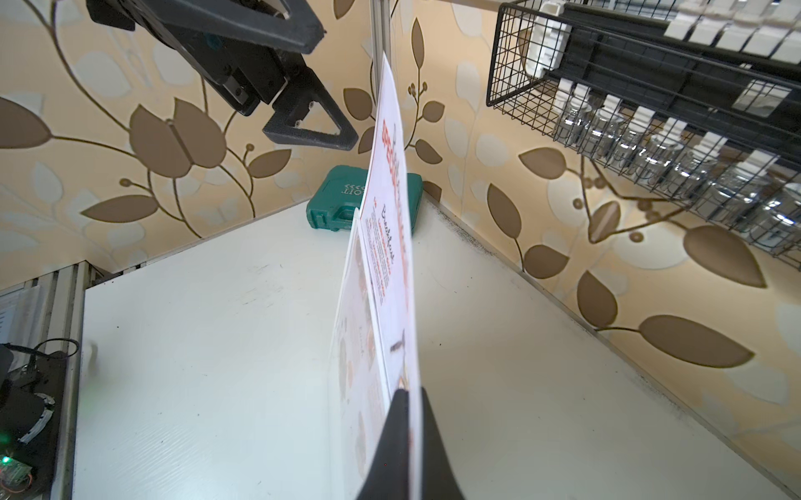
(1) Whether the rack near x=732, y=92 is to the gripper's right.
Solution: Yes
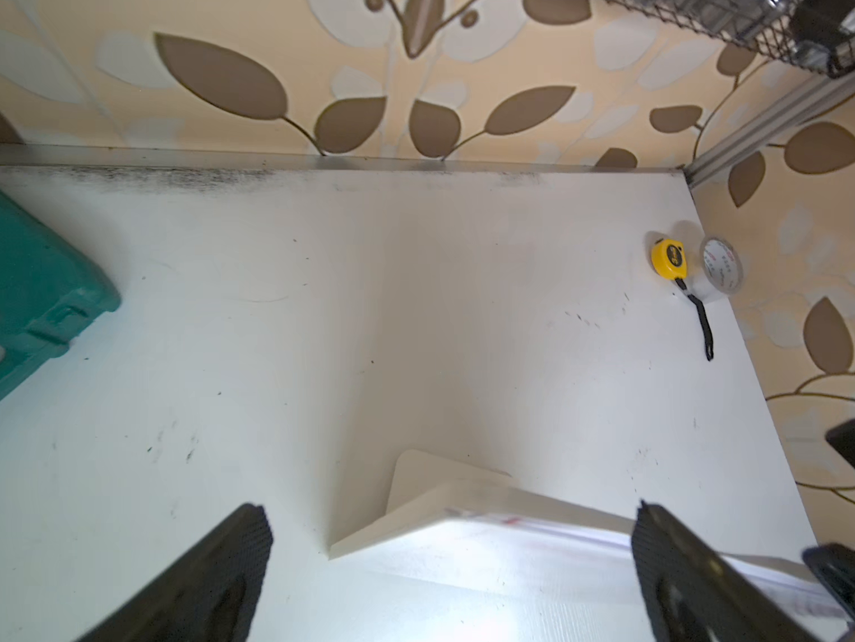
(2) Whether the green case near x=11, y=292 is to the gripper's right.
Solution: No
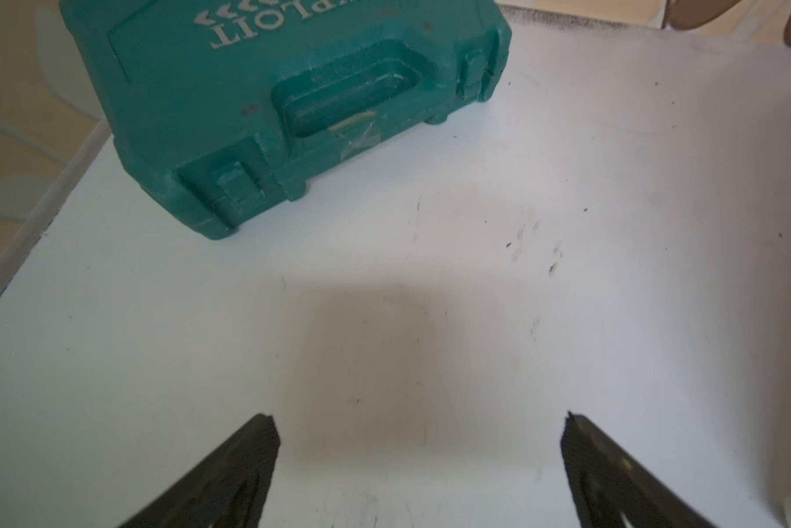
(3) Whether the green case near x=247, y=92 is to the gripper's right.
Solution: No
